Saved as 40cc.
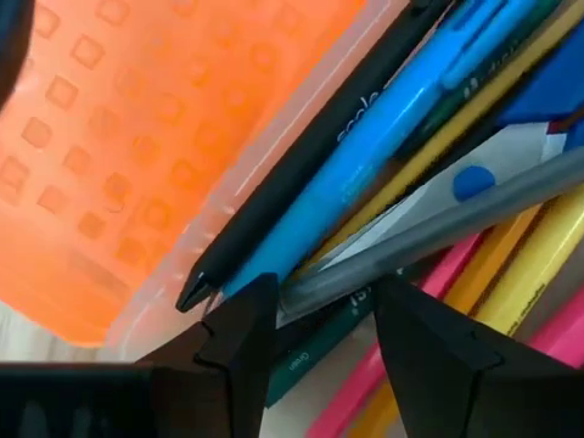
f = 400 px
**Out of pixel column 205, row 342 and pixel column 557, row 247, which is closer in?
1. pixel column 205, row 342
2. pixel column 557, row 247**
1. pixel column 205, row 342

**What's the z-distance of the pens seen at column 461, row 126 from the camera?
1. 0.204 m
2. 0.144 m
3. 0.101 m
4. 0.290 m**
3. 0.101 m

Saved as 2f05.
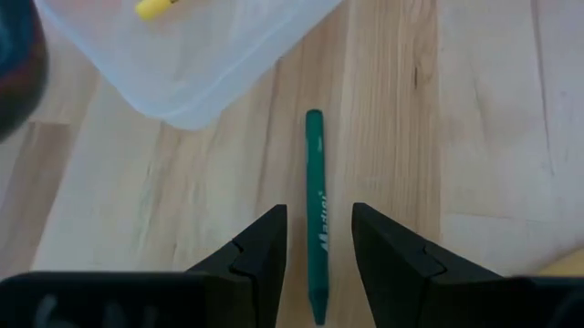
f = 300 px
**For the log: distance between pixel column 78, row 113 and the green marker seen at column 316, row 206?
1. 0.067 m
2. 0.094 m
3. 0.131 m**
3. 0.131 m

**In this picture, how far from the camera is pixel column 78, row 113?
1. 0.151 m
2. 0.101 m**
1. 0.151 m

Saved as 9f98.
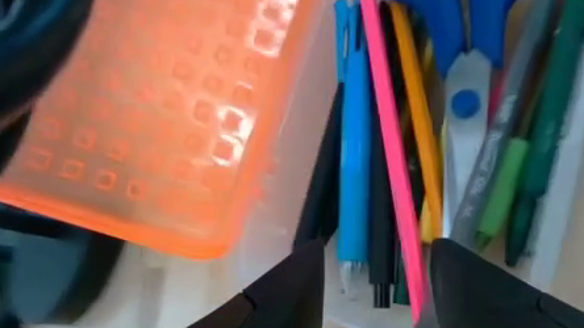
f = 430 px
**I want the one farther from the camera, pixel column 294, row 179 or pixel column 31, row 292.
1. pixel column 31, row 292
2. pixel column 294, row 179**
1. pixel column 31, row 292

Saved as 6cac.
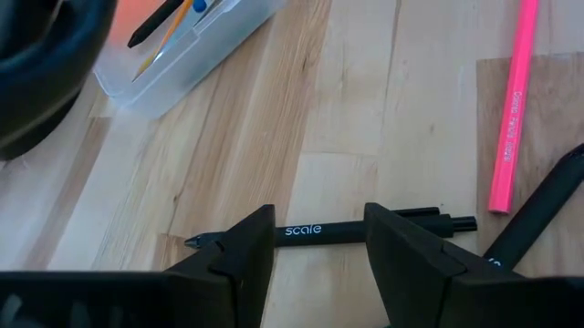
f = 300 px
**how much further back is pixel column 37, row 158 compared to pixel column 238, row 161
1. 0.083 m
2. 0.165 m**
1. 0.083 m

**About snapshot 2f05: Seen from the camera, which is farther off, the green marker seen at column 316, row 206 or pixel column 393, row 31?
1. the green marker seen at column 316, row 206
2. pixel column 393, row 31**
2. pixel column 393, row 31

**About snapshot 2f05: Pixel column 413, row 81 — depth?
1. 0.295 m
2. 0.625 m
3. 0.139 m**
3. 0.139 m

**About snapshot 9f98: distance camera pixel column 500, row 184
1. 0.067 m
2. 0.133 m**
2. 0.133 m

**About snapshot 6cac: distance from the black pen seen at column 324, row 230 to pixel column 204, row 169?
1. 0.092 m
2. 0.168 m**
1. 0.092 m

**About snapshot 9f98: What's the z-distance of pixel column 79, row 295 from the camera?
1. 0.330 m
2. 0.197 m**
1. 0.330 m

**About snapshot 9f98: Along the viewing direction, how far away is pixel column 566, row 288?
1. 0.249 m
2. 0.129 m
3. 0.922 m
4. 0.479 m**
2. 0.129 m

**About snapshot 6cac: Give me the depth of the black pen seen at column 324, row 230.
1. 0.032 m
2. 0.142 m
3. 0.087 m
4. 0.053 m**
2. 0.142 m

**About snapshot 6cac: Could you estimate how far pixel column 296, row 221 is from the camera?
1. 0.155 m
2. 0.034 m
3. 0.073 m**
1. 0.155 m

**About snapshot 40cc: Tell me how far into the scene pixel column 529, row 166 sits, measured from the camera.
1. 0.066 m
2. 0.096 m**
2. 0.096 m

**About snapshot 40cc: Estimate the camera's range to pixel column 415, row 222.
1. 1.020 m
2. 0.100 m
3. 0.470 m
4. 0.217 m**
2. 0.100 m

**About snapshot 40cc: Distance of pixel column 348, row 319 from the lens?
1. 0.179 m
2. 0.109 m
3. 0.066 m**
2. 0.109 m

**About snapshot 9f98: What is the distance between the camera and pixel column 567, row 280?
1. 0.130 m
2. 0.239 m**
1. 0.130 m

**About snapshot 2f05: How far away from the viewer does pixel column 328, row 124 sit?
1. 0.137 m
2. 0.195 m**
1. 0.137 m

